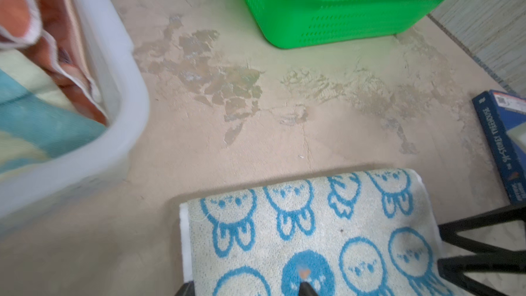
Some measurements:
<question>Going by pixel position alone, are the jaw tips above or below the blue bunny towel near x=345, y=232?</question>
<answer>below</answer>
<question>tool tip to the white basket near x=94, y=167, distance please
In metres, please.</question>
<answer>around 0.083 metres</answer>
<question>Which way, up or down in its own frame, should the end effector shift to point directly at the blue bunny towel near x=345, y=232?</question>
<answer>down</answer>
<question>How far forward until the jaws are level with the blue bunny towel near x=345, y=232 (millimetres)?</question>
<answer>around 80 millimetres</answer>
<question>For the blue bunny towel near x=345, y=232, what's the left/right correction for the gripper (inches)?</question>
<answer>3.9 inches right</answer>
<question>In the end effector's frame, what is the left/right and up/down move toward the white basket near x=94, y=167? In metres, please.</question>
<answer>0.067 metres left, 0.045 metres up</answer>
